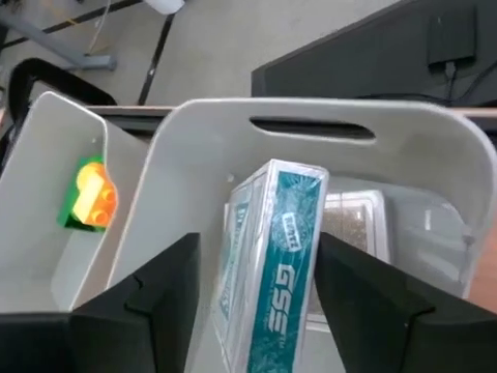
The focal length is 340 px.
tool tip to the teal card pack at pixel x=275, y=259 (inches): 0.5
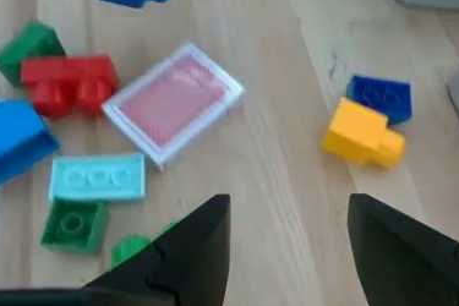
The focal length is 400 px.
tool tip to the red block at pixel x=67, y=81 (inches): 9.6
